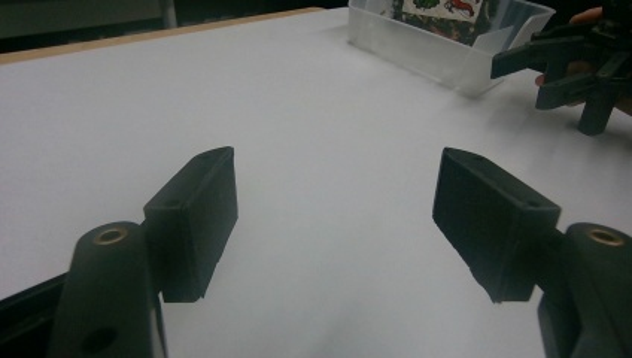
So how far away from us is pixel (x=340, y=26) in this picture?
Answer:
about 54.8 centimetres
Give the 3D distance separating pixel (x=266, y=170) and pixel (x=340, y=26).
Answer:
about 40.9 centimetres
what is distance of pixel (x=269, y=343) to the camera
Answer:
about 14.6 centimetres
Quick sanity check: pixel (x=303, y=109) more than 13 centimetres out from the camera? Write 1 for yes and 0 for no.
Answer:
1
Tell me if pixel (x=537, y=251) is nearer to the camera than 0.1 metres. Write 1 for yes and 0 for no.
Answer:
1
